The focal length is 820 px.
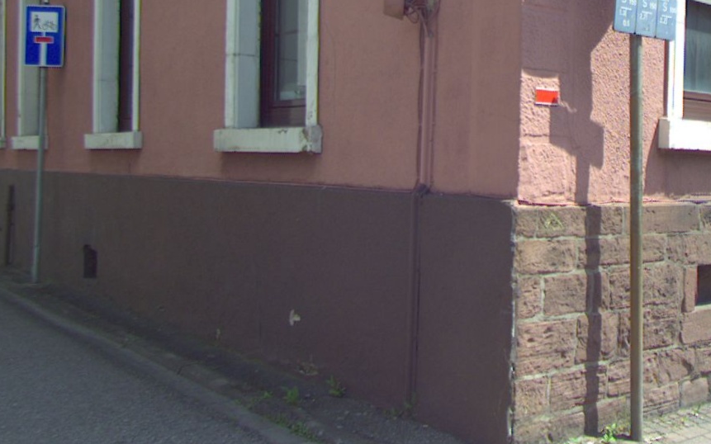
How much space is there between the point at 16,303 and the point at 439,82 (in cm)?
546

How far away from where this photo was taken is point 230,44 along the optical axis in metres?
5.99

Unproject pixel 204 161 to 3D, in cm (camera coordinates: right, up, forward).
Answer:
(-111, 45, 642)

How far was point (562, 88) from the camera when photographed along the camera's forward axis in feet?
12.2

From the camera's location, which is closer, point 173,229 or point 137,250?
point 173,229

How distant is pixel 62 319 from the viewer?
290 inches

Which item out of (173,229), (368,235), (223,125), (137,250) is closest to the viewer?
(368,235)

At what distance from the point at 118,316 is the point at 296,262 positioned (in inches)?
101

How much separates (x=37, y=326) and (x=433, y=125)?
13.9 ft

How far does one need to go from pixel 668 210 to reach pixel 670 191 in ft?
0.44

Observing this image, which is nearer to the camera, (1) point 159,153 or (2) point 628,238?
(2) point 628,238

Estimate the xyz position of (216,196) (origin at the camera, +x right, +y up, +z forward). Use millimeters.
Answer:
(-968, 181, 6116)

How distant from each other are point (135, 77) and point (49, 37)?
88.2 inches

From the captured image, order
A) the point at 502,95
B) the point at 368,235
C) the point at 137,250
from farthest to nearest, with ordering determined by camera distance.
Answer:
the point at 137,250, the point at 368,235, the point at 502,95

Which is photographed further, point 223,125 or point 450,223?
point 223,125

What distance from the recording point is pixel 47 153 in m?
9.94

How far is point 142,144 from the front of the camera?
7.50 meters

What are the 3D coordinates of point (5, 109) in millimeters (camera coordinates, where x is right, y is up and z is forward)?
(-4518, 1450, 11548)

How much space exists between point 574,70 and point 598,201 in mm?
625

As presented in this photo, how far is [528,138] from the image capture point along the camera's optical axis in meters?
3.63

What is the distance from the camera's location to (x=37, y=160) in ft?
33.6

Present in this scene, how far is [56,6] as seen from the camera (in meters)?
9.23

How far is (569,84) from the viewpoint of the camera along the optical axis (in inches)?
148
